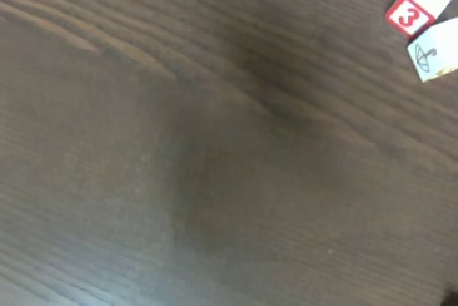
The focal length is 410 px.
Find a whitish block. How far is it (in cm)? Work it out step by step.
Location: (444, 47)
Opposite edges: (432, 27), (454, 70)
Span in pixels = √((454 − 432)² + (70 − 27)²) = 48 px
Physical span ≈ 3.4 cm
Distance from the camera = focal length × physical span / span in pixels = 410 × 3.4 / 48 = 29.0 cm
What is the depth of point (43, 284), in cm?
28.5
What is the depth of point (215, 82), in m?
0.307
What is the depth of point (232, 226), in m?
0.294
